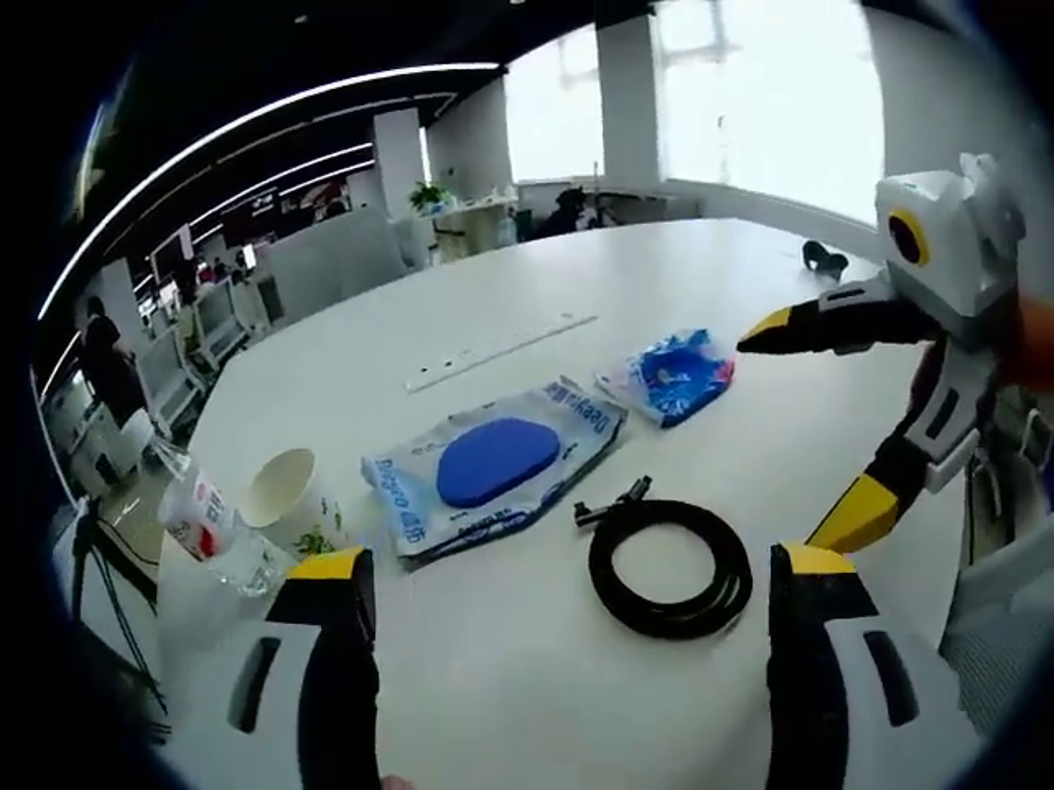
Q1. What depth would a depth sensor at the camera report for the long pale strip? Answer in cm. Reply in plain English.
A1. The picture puts the long pale strip at a depth of 45.0 cm.

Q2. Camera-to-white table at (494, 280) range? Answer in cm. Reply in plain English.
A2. The white table is at a depth of 70.5 cm.

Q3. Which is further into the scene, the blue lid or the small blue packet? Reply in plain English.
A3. Between the blue lid and the small blue packet, the more distant from the lens is the small blue packet.

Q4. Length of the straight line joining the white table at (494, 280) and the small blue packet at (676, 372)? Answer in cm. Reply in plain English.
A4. The distance from the white table to the small blue packet is 49.5 cm.

